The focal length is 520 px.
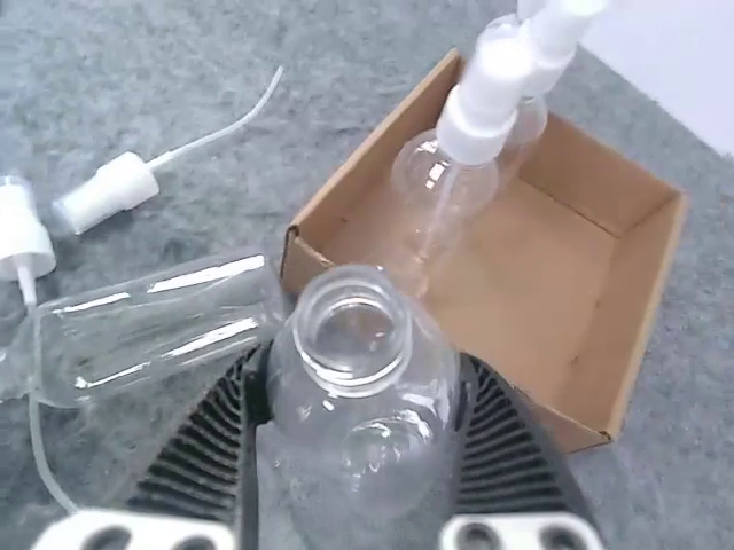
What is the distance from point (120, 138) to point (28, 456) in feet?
0.539

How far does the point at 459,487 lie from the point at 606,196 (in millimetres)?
272

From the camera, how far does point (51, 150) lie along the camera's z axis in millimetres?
264

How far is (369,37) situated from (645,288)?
0.253 meters

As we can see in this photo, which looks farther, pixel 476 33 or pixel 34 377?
pixel 476 33

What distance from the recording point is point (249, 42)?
339 mm

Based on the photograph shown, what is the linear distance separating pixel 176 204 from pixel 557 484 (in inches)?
9.28

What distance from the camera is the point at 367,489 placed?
0.127 metres

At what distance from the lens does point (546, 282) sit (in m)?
0.301

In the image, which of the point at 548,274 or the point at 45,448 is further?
the point at 548,274

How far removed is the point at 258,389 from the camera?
0.119m

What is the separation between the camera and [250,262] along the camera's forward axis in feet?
0.838

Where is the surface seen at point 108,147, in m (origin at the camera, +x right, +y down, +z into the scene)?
(-0.142, -0.068, 0.274)

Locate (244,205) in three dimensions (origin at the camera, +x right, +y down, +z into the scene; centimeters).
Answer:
(-7.1, -3.8, 27.6)

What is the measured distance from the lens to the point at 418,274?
11.18 inches

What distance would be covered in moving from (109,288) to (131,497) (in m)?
0.177

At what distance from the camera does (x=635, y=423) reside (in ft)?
0.893

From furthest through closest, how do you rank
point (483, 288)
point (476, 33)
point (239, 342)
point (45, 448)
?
point (476, 33) > point (483, 288) > point (239, 342) > point (45, 448)

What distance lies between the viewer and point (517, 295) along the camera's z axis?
0.963 feet

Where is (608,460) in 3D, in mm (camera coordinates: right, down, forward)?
(115, 92, 259)

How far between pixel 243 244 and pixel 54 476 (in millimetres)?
127

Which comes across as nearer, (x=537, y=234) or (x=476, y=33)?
(x=537, y=234)

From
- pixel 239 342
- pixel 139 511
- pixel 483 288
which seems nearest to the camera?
pixel 139 511
